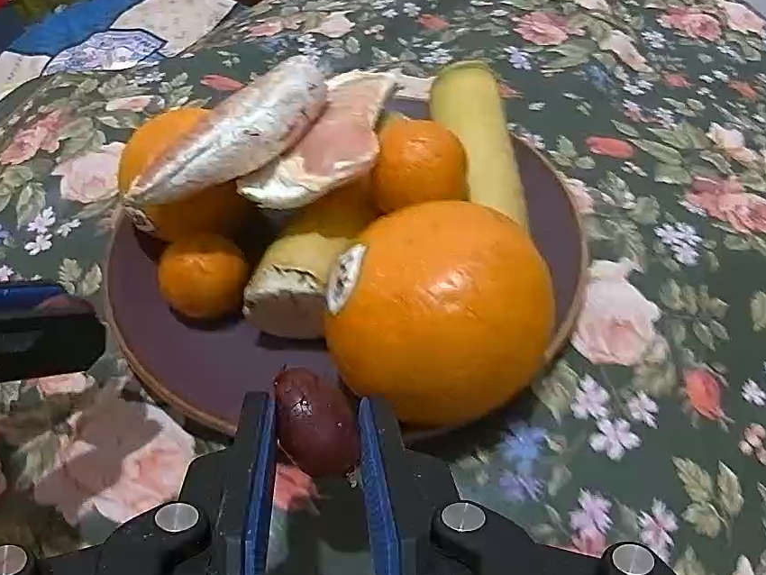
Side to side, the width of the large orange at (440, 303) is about 6 centimetres.
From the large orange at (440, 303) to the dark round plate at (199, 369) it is 9 centimetres.
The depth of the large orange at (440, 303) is 13 centimetres.
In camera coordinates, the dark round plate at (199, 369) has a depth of 19 centimetres.
